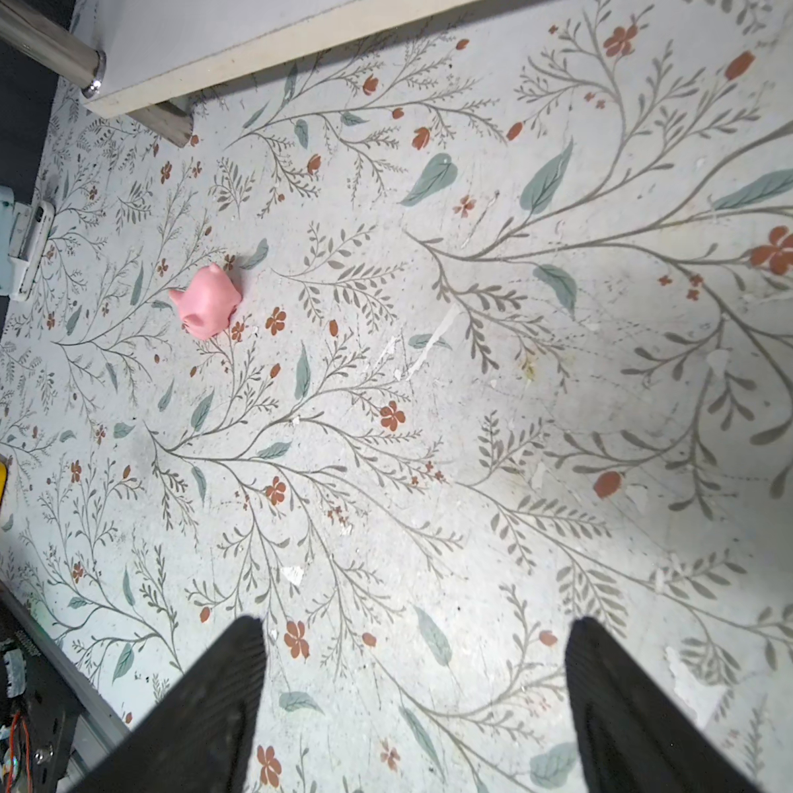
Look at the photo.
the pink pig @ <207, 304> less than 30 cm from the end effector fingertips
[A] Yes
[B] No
A
